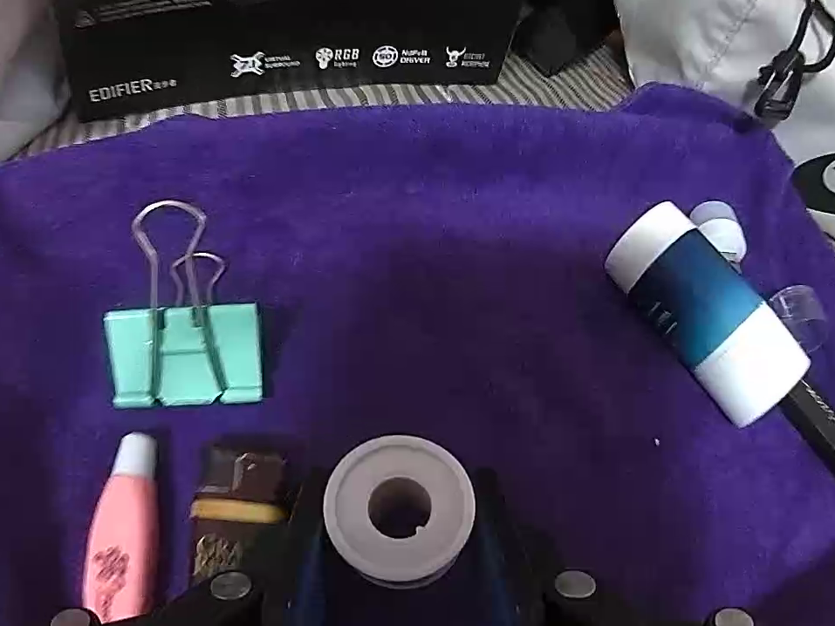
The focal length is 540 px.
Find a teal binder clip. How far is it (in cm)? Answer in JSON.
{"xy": [187, 353], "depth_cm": 13.1}
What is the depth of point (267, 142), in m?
0.15
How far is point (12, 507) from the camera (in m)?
0.10
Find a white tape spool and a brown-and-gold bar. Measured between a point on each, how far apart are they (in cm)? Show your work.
White tape spool: pixel (400, 510), depth: about 10.8 cm
Brown-and-gold bar: pixel (239, 519), depth: about 11.5 cm
Difference in the image plane: about 3.8 cm
Depth difference = 11.5 - 10.8 = 0.7 cm
Distance = sqrt(difference in the image plane^2 + depth difference^2) = sqrt(3.8^2 + 0.7^2) = 3.9 cm
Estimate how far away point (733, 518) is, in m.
0.14
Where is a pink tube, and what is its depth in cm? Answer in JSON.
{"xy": [121, 545], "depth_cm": 10.5}
